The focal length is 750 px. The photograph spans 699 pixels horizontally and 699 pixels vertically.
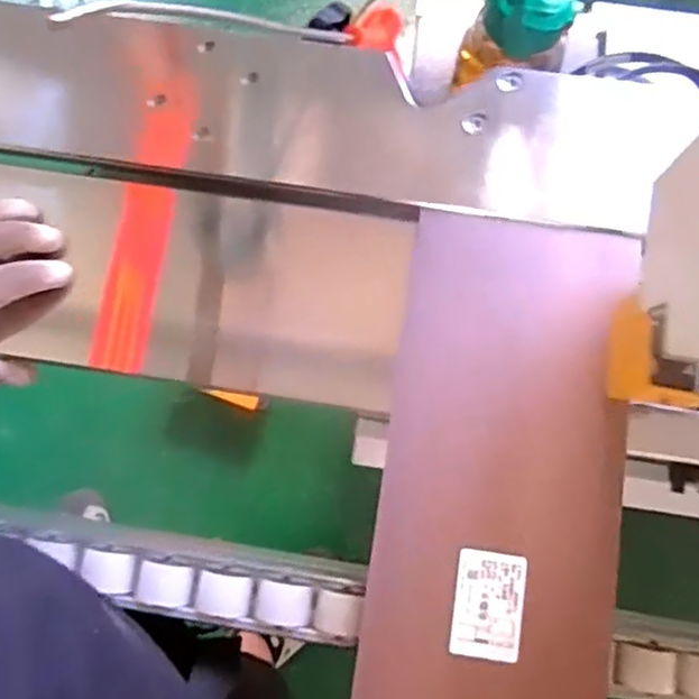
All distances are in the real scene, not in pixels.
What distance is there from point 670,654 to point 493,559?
5.20 inches

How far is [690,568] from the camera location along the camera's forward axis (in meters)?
1.34

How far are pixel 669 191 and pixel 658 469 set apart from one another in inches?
18.55

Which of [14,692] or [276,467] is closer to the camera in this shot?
[14,692]

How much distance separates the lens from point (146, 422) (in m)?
1.54

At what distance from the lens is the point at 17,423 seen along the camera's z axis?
1.53m

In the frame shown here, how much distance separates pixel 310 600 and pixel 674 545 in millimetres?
1070

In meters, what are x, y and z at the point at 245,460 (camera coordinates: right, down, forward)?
(-0.205, 0.216, 1.500)

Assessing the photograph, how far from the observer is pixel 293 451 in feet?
4.87

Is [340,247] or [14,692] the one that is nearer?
[14,692]

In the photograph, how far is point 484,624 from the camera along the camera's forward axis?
46.0cm

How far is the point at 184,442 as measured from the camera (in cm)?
152.5

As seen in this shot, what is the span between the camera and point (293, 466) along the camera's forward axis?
1.48m

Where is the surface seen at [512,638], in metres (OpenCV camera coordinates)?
(0.097, 0.172, 0.458)

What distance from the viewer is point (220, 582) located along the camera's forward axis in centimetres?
50.0

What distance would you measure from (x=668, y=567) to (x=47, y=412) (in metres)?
1.22

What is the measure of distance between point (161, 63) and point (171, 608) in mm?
474

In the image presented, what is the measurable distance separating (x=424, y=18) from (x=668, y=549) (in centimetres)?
101.1

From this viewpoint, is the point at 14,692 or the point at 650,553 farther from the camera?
the point at 650,553

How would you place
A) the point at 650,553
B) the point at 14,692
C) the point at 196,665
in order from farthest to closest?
1. the point at 650,553
2. the point at 196,665
3. the point at 14,692

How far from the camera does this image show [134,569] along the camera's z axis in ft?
1.63

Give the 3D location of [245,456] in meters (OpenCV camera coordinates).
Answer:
(-0.206, 0.207, 1.503)

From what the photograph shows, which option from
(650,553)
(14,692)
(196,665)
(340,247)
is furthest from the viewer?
(340,247)
